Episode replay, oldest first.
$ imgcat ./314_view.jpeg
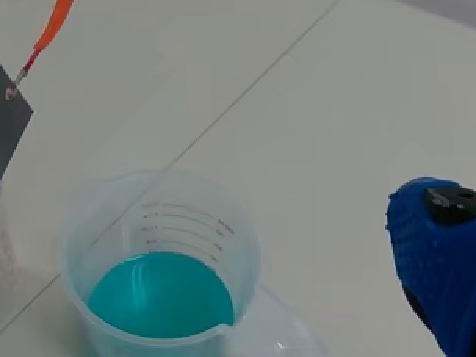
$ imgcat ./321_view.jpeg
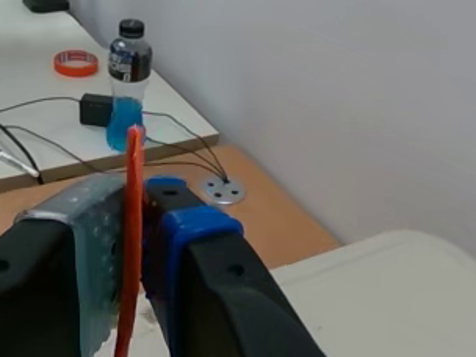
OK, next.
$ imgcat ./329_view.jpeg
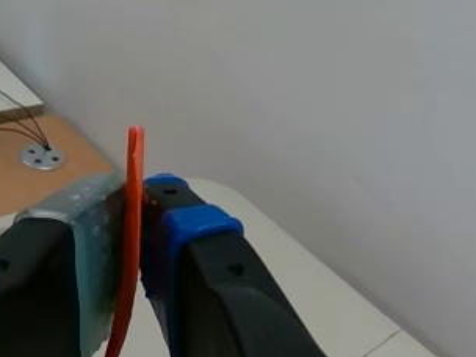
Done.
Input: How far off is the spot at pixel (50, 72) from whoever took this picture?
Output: 1.120 metres
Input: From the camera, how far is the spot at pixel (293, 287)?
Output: 0.586 metres
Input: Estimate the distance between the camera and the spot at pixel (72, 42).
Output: 1.047 metres
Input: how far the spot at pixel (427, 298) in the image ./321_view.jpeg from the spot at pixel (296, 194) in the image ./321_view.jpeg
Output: 0.474 metres
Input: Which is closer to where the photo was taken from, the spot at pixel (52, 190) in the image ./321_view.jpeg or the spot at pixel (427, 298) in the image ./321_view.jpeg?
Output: The spot at pixel (427, 298) in the image ./321_view.jpeg
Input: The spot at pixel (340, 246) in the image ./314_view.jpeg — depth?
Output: 0.399 metres
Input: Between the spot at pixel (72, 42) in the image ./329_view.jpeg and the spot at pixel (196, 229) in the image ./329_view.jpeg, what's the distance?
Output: 1.016 metres
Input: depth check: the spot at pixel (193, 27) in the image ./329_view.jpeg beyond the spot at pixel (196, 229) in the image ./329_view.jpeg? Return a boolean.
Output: True
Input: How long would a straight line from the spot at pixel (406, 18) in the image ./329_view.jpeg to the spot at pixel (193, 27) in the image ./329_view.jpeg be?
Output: 0.315 metres
